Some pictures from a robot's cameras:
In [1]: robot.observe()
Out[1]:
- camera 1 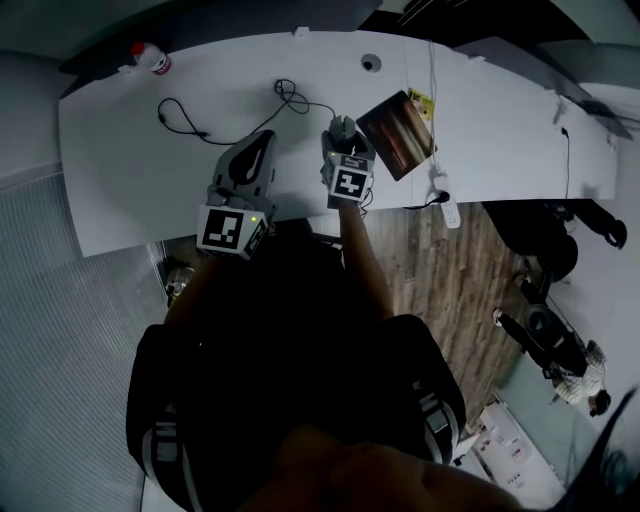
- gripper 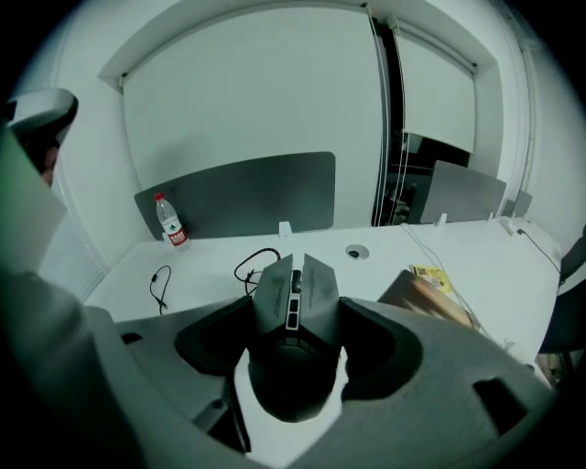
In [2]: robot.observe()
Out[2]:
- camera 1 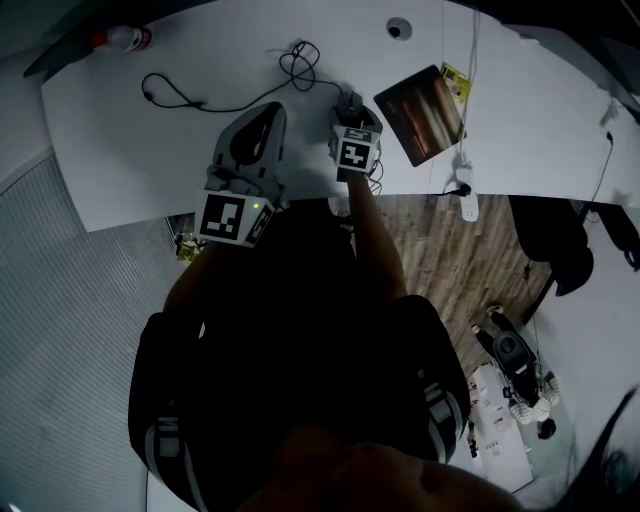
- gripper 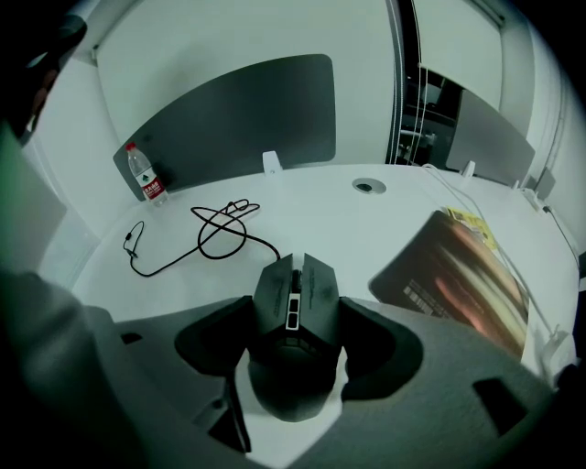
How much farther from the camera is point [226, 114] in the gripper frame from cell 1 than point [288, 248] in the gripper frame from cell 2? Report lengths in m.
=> 0.227
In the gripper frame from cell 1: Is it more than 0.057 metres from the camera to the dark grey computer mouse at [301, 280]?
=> yes
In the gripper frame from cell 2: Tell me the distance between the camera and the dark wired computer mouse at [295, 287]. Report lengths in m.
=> 0.106
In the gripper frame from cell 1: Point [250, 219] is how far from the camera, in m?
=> 0.432
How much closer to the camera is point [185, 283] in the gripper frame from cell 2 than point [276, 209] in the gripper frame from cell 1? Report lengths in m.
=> 0.262
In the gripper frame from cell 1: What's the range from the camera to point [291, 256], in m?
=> 0.130
